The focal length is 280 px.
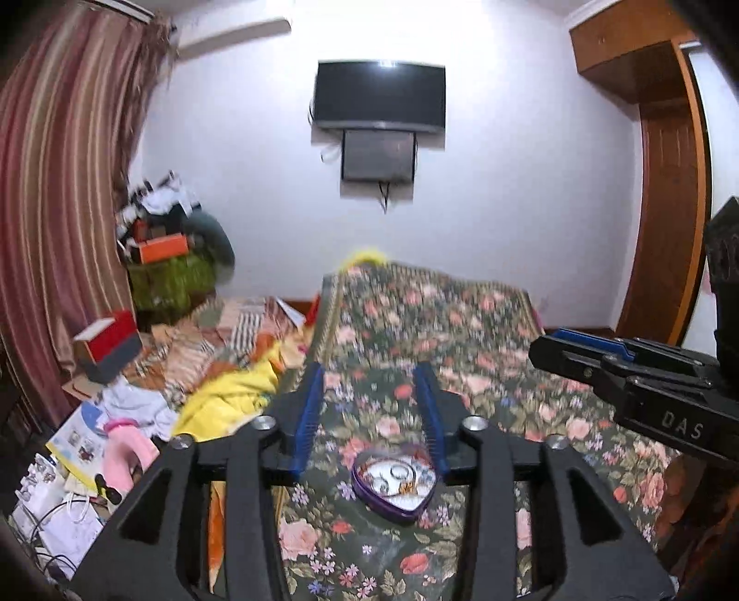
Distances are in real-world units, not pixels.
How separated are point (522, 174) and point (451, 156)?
1.578 feet

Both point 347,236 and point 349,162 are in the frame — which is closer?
point 349,162

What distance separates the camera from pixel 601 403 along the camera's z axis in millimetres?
338

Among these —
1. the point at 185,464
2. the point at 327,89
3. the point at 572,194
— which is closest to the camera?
the point at 185,464

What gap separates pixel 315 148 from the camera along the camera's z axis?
1.45m

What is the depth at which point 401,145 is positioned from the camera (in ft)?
4.52

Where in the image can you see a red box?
[109, 338]

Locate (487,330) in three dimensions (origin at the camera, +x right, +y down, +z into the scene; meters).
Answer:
(0.361, 0.100, 0.825)

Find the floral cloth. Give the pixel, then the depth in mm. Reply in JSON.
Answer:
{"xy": [485, 333], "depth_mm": 812}

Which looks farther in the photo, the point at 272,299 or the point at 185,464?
the point at 272,299

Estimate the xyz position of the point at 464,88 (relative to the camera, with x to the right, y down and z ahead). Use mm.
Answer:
(562, -1261, 1295)

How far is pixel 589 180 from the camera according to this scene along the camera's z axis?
1448mm

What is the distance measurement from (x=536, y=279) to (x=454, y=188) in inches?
33.66

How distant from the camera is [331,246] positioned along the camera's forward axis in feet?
5.47

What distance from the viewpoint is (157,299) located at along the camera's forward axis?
1.28 m

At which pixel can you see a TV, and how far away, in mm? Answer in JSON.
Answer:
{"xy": [380, 95], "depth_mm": 1277}

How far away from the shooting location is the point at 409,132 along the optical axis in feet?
4.47

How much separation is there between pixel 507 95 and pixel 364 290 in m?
1.58

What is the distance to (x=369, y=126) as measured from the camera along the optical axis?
134.6 centimetres

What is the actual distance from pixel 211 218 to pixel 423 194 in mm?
1256

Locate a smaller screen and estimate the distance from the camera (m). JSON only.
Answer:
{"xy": [378, 155], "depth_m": 1.400}
